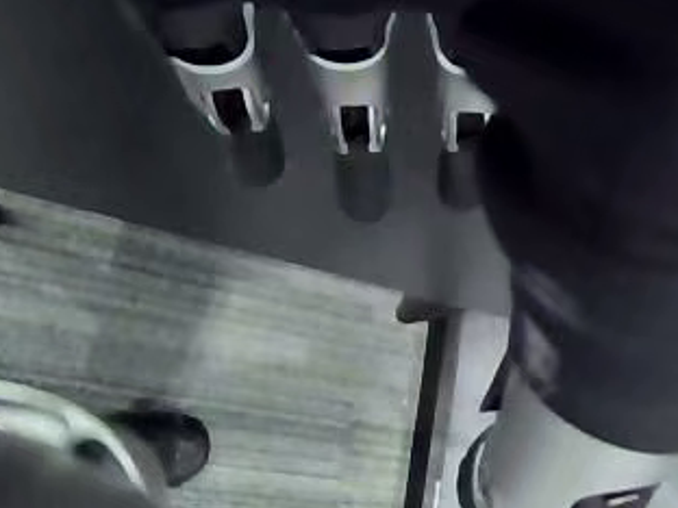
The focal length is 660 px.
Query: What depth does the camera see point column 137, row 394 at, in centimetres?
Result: Around 60.6 cm.
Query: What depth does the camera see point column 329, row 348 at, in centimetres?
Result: Around 66.8 cm.
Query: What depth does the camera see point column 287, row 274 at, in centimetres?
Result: Around 66.6 cm.
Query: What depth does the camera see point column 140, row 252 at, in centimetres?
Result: Around 62.5 cm.
